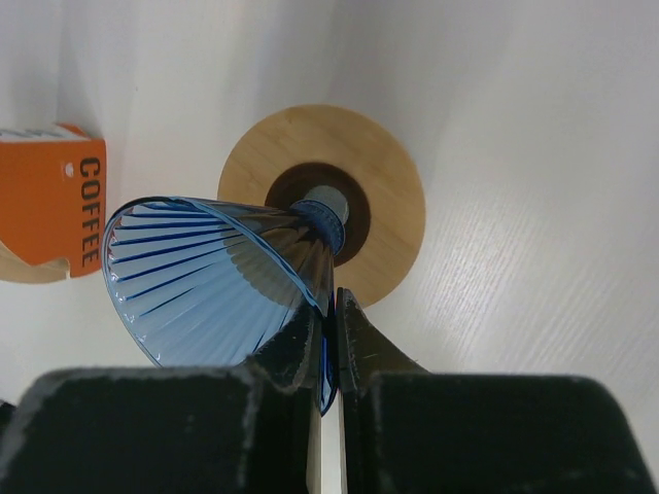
Pixel (408, 398) appears at a camera distance of 3.2 cm.
Between pixel (278, 339) and pixel (615, 71), the object deeper in the scene is pixel (615, 71).
Of pixel (428, 129) and pixel (391, 168), the one with the larger depth is pixel (428, 129).
The z-distance from the camera to pixel (522, 336) is 33.2 cm.
The range from the camera to pixel (194, 27) is 31.4 cm.
Pixel (615, 71) and pixel (278, 339) are 30.0 cm apart.
